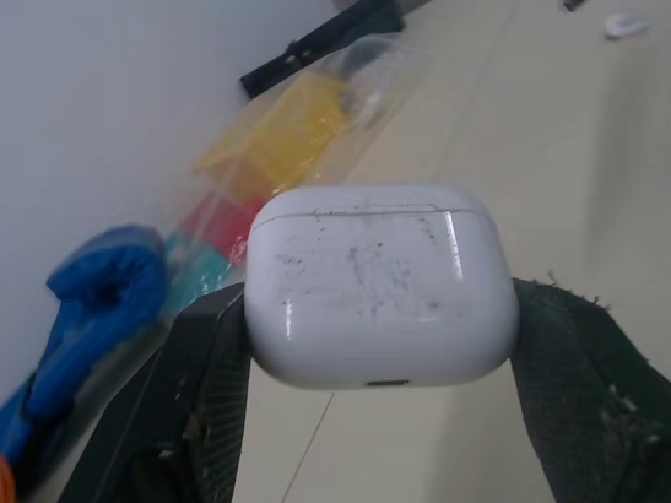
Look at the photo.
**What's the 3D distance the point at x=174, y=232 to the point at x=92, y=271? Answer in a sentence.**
Going straight from the point at x=174, y=232 to the point at x=92, y=271 covers 7.2 inches.

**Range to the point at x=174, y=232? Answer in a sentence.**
The camera is separated from the point at x=174, y=232 by 24.4 inches.

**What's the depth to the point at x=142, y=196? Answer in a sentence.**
Along the camera's viewing axis, the point at x=142, y=196 is 24.3 inches out.

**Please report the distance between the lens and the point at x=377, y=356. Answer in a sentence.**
Measured from the camera, the point at x=377, y=356 is 3.2 inches away.

